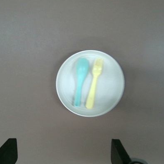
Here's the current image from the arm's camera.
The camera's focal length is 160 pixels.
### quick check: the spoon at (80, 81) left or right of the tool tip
Right.

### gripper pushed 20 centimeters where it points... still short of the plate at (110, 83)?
Yes.

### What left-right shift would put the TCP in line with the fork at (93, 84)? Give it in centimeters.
Right 6.6 centimeters.

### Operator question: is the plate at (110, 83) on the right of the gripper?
Yes.

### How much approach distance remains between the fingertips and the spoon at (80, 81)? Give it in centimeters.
30.8 centimeters.

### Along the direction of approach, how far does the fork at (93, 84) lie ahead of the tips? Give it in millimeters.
314 millimeters.

